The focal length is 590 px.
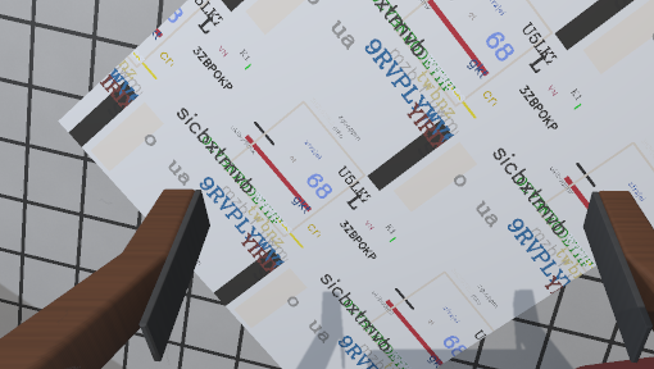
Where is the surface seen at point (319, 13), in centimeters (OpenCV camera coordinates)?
(-0.3, -7.5, 25.8)

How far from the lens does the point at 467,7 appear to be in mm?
244

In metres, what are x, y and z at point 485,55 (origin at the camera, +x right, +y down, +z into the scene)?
(0.068, -0.056, 0.248)

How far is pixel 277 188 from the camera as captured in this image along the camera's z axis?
0.944 feet

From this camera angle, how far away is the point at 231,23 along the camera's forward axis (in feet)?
0.881

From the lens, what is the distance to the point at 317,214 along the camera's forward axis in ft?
0.943

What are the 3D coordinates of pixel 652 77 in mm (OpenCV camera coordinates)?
(138, -45, 236)

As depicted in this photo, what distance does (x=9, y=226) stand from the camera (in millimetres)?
326

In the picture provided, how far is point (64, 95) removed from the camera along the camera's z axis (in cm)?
29.7

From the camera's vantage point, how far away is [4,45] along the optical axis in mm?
295

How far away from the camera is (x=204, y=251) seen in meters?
0.306

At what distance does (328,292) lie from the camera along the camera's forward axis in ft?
0.980
